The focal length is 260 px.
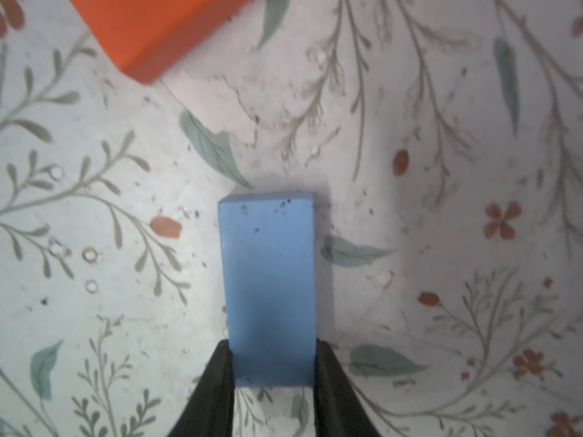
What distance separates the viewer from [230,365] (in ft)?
0.278

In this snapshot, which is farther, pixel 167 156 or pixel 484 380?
pixel 484 380

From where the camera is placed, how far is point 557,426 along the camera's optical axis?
117mm

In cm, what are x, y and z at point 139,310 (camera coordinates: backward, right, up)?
(-9.5, -5.9, -3.3)

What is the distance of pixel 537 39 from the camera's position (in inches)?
3.29

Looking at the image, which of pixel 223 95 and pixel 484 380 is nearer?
pixel 223 95

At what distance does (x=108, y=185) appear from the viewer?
0.278 ft

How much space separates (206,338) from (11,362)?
81 millimetres

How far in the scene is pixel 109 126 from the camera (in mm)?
81

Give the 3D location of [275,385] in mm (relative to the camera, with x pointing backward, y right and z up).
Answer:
(-88, -6, -53)

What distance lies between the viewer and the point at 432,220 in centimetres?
9.4

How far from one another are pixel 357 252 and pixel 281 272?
0.032m

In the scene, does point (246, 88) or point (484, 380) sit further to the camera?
point (484, 380)

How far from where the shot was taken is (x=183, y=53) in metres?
0.075

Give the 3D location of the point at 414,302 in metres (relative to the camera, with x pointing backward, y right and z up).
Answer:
(-0.101, 0.046, -0.030)

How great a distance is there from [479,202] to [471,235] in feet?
0.037

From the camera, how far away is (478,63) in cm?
8.4

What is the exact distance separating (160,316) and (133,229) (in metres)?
0.033

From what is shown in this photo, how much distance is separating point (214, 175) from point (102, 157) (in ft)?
0.128

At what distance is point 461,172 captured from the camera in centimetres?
9.1

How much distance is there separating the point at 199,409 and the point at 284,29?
103 mm
